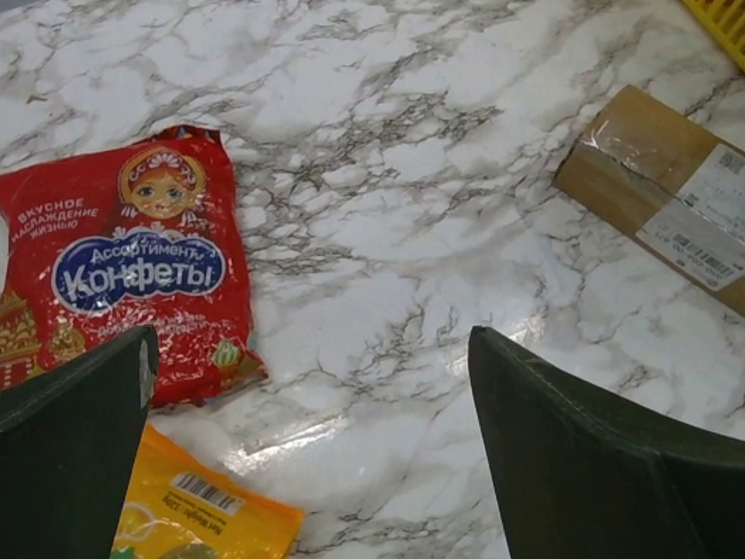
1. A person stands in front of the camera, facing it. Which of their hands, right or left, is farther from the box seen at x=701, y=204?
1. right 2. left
1
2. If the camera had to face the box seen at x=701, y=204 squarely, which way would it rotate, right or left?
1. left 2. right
2
